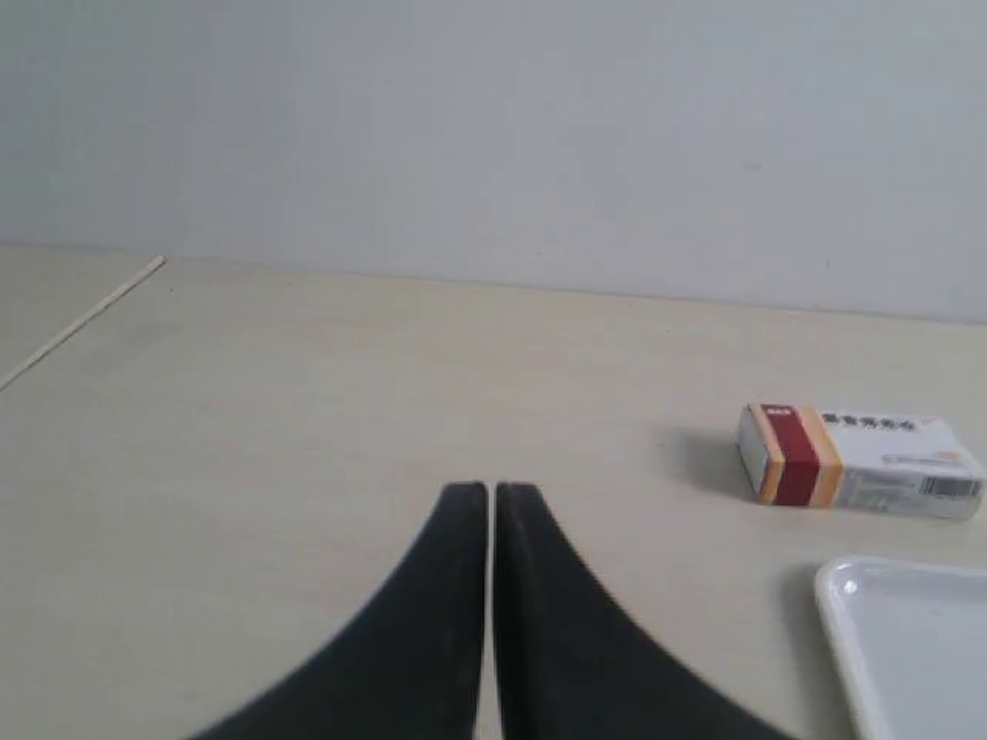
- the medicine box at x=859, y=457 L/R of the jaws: Right.
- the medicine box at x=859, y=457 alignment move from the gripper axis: Right: 20.9 centimeters / down: 14.7 centimeters.
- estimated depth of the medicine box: 43.8 centimeters.
